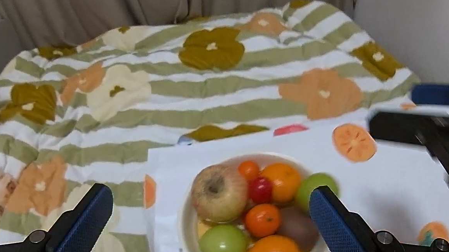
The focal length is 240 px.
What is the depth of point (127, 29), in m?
1.106
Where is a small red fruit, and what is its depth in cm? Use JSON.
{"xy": [260, 188], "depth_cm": 25.7}
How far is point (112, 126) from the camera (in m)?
0.726
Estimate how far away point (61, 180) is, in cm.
58.9
